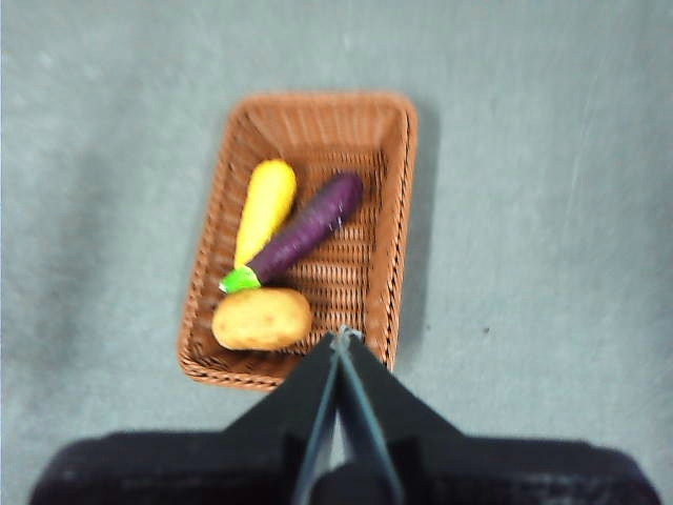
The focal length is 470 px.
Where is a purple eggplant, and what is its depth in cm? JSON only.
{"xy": [305, 228], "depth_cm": 43.0}
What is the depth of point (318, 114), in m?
0.477
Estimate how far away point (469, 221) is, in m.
0.475
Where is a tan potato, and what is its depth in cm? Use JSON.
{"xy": [262, 319], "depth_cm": 40.9}
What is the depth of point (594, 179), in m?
0.466
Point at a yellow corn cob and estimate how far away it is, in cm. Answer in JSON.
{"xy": [264, 205], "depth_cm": 45.3}
